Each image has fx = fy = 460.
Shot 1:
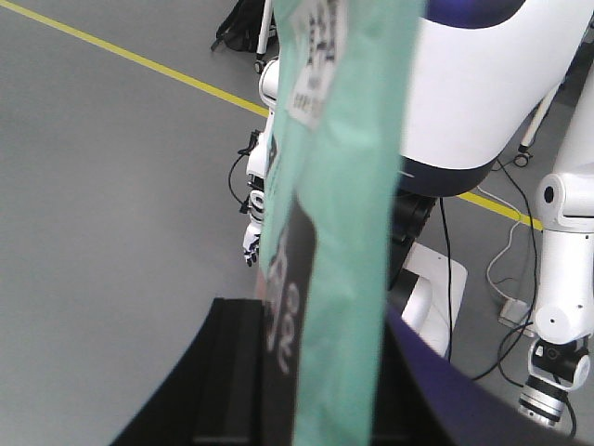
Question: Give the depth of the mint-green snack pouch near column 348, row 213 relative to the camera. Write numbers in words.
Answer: Seven centimetres

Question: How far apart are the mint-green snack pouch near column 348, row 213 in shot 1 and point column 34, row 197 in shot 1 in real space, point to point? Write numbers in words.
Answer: One hundred eighty-three centimetres

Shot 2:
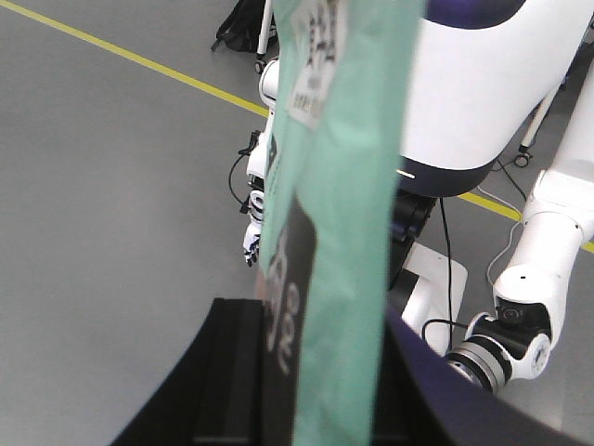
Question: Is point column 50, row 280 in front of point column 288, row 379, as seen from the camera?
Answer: No

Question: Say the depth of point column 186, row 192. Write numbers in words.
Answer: One hundred seventy-four centimetres

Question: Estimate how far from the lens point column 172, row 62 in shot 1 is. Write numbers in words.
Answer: Two hundred thirty-nine centimetres

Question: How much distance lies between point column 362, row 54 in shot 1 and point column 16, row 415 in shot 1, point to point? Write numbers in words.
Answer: One hundred thirty-seven centimetres

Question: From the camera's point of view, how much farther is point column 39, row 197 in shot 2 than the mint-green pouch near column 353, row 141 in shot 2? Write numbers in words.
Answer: One hundred fifty-eight centimetres

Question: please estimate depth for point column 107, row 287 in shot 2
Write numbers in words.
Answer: One hundred forty-two centimetres

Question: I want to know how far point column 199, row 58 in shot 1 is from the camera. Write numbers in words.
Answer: Two hundred forty-five centimetres

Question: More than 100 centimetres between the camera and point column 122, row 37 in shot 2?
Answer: Yes

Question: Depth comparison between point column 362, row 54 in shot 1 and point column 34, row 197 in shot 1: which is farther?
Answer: Point column 34, row 197 in shot 1

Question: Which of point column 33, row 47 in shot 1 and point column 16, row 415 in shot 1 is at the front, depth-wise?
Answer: Point column 16, row 415 in shot 1

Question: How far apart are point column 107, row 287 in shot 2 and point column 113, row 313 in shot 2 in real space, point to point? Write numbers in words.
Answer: Ten centimetres

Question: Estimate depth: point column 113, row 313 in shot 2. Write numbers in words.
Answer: One hundred thirty-six centimetres

